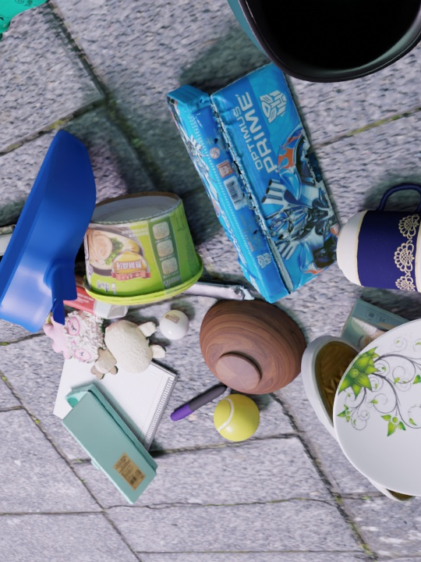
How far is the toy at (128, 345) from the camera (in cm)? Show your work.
Endpoints: (98, 352), (165, 352)
Physical size ≈ 9.7 cm
Size in pixels = 165 - 98 = 67 px
Focal length ≈ 720 px
Distance from the camera = focal length * physical size / size in pixels = 720 * 9.7 / 67 = 104.2 cm
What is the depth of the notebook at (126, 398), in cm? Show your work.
Endpoints: (62, 371), (165, 408)
Physical size ≈ 17.6 cm
Size in pixels = sqrt((165 - 62)^2 + (408 - 371)^2) = 109 px
Distance from the camera = focal length * physical size / size in pixels = 720 * 17.6 / 109 = 116.3 cm
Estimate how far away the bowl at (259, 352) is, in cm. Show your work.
Endpoints: (200, 346), (306, 346)
Physical size ≈ 13.8 cm
Size in pixels = 306 - 200 = 106 px
Distance from the camera = focal length * physical size / size in pixels = 720 * 13.8 / 106 = 93.7 cm
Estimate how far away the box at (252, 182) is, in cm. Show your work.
Endpoints: (188, 84), (278, 299)
Physical size ≈ 25.4 cm
Size in pixels = sqrt((278 - 188)^2 + (299 - 84)^2) = 233 px
Distance from the camera = focal length * physical size / size in pixels = 720 * 25.4 / 233 = 78.5 cm
